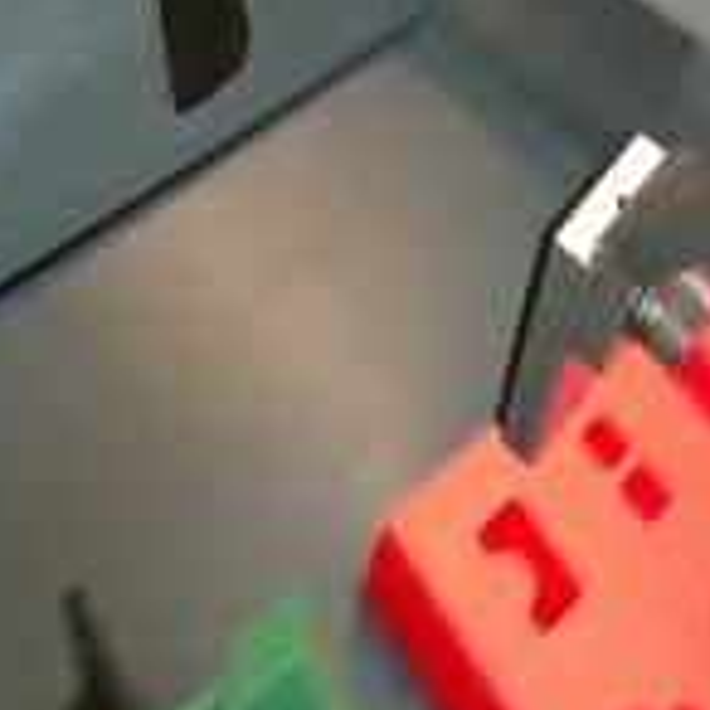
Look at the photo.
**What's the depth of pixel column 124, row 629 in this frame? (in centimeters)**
about 32.7 centimeters

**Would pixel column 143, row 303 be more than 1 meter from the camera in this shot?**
nope

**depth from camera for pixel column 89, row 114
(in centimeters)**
about 42.3 centimeters

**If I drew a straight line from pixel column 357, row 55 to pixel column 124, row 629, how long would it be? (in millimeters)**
about 350 millimeters

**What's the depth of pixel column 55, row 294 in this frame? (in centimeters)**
about 40.6 centimeters

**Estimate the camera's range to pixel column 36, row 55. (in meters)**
about 0.405 meters

